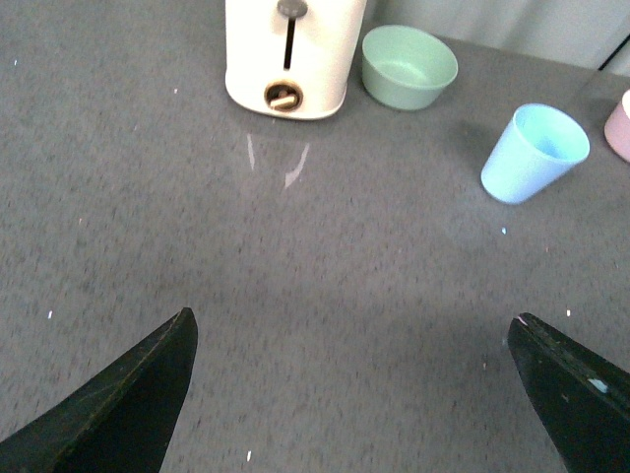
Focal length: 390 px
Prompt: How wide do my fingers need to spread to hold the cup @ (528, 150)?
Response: about 6.9 cm

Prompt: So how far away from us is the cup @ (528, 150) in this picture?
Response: about 36.0 cm

